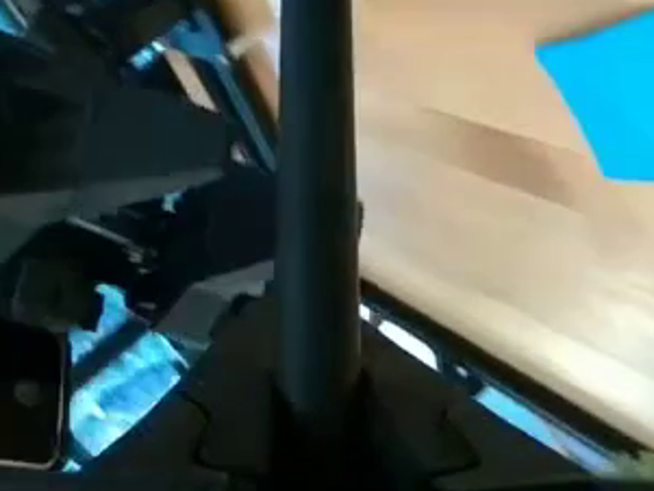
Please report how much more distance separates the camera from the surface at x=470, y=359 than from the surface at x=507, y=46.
Roughly 12.7 in
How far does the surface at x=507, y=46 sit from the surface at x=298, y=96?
Roughly 12.1 in
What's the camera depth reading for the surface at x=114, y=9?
Roughly 21.0 in
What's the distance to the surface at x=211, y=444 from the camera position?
Roughly 2.4 in
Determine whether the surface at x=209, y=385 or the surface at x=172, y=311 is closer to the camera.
The surface at x=209, y=385
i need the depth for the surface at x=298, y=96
Roughly 3.3 in
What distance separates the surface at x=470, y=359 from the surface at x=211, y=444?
Roughly 25.5 in
